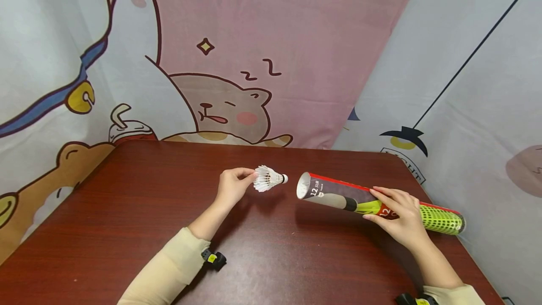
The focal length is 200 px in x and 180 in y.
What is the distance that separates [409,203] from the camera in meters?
0.405

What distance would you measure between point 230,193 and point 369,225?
35.2 cm

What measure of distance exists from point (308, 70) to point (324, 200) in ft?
1.164

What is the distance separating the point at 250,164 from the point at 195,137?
0.233 meters

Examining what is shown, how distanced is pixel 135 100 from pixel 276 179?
1.665ft

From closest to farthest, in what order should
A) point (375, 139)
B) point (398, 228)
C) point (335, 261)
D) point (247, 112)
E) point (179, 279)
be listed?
point (179, 279) < point (398, 228) < point (335, 261) < point (247, 112) < point (375, 139)

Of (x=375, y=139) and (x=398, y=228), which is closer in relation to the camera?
(x=398, y=228)

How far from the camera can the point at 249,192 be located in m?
0.570

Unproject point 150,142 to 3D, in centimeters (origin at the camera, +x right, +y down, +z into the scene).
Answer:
(-41.5, -4.7, 72.0)

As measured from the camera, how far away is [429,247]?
1.198 ft

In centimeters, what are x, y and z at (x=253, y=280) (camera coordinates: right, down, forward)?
(-2.4, 28.0, 39.8)

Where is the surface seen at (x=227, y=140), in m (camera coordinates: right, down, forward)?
(-0.134, -0.052, 0.715)

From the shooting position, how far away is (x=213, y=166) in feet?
2.087

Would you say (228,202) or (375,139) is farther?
(375,139)

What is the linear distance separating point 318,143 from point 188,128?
1.483 feet

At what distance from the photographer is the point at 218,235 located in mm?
470

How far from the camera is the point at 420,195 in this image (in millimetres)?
590

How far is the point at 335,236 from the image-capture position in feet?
1.556

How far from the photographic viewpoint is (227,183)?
0.428 m

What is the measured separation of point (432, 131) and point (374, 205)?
37.3 centimetres

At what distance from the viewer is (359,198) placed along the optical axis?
1.363ft

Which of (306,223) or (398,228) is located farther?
(306,223)

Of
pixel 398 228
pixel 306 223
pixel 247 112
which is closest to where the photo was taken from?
pixel 398 228
